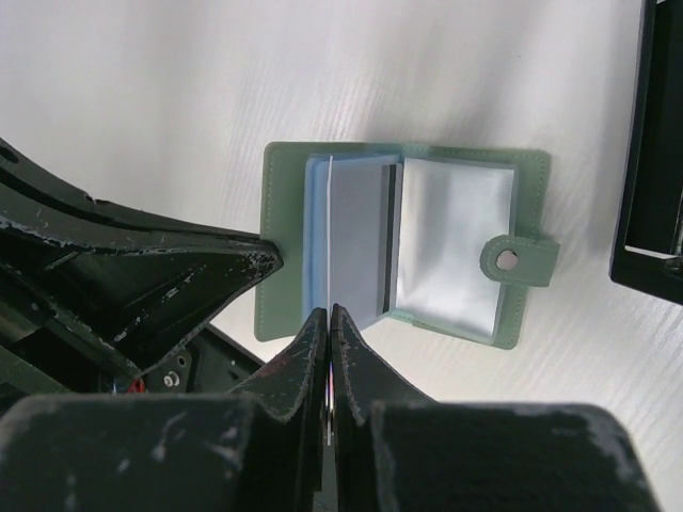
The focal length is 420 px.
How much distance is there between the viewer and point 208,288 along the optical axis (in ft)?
0.627

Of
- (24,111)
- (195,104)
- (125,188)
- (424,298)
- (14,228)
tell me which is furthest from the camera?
(24,111)

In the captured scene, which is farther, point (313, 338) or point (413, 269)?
point (413, 269)

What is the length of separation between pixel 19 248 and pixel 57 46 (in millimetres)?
332

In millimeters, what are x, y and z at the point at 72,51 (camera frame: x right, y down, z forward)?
(-237, -183, 364)

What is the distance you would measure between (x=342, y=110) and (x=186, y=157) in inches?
5.47

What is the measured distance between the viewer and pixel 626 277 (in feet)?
0.542

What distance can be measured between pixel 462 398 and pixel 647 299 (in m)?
0.109

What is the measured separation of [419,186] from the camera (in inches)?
9.25

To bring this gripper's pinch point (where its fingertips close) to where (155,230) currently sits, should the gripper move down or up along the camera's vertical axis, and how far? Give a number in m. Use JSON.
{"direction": "up", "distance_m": 0.032}

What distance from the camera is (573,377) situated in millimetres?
214

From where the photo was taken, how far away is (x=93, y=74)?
35.5 centimetres

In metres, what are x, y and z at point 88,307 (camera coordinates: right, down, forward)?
(-0.100, 0.019, 0.164)

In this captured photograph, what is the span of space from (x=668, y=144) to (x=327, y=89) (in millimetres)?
175

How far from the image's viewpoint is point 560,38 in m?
0.190

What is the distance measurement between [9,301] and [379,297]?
0.163 m

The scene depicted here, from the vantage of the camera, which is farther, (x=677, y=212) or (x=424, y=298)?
(x=424, y=298)

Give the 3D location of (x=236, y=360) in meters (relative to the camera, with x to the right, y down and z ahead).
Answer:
(-0.084, 0.080, 0.333)

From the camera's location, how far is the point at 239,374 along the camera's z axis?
333 mm

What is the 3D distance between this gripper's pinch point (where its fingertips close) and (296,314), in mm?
79

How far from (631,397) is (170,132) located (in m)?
0.344

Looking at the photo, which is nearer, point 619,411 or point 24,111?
point 619,411

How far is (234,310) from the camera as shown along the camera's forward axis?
0.325 m

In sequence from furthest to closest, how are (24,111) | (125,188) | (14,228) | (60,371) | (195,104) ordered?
(24,111), (125,188), (195,104), (60,371), (14,228)

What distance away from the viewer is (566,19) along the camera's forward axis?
0.188 meters

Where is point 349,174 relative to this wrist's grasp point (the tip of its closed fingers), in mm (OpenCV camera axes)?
(7, -60, 45)

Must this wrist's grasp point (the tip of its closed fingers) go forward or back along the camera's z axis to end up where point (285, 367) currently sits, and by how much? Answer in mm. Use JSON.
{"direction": "back", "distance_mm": 58}
